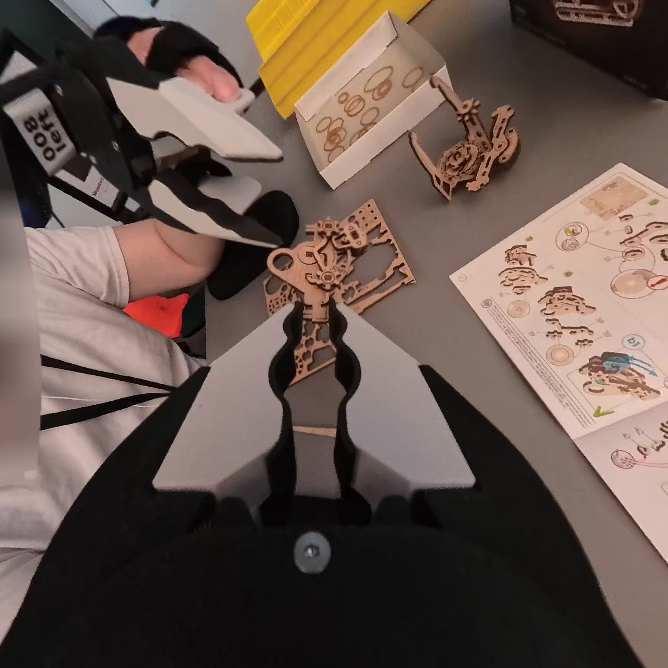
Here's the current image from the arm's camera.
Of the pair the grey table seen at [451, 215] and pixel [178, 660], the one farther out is the grey table seen at [451, 215].
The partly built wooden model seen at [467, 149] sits twelve inches from the camera.
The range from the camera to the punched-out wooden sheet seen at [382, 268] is thirteen inches.
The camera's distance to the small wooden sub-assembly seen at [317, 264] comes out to six inches.
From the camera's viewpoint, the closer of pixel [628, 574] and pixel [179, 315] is pixel [628, 574].
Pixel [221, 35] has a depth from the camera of eighty-three inches.
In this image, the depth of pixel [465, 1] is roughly fifteen inches.
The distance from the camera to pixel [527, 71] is twelve inches.
